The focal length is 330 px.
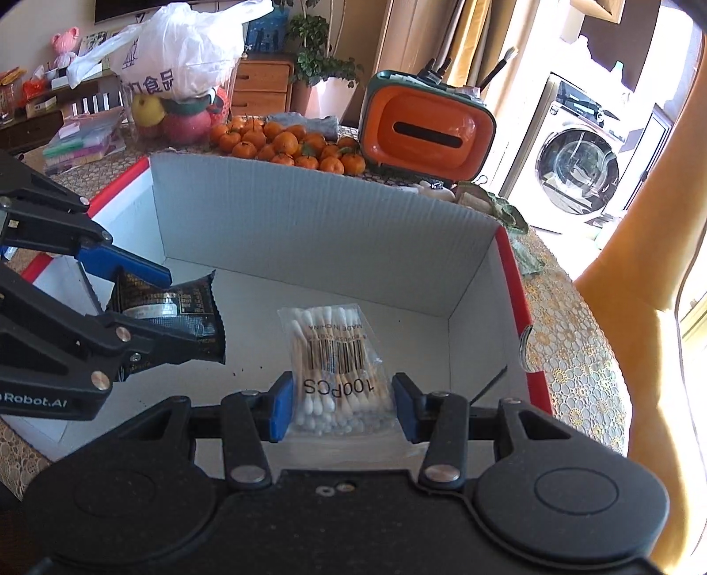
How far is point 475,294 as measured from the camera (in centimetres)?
23.5

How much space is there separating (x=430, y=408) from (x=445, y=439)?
3.0 cm

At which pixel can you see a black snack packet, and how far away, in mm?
(177, 310), 148 mm

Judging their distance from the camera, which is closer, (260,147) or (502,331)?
(502,331)

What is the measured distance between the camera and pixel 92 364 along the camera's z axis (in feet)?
0.27

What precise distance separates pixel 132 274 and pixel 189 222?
0.401ft

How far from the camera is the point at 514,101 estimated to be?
1.09 m

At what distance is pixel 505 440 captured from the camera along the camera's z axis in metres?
0.07

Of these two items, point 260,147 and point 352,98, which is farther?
point 352,98

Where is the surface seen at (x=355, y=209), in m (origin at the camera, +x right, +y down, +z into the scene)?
(0.006, -0.065, 0.226)

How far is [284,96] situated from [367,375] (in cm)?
161.5

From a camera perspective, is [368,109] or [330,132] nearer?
[368,109]

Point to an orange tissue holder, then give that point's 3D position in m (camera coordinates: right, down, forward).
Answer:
(424, 128), at (0.108, -0.240, 0.404)

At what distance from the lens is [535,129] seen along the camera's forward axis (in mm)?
1175

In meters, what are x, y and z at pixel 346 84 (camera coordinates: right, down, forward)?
(-0.001, -1.052, 1.348)

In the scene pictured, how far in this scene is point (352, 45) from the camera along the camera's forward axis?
129.2 cm

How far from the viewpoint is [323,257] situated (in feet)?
0.85

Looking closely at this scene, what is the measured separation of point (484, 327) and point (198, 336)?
17.4cm

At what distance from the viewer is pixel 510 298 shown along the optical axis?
0.17 m
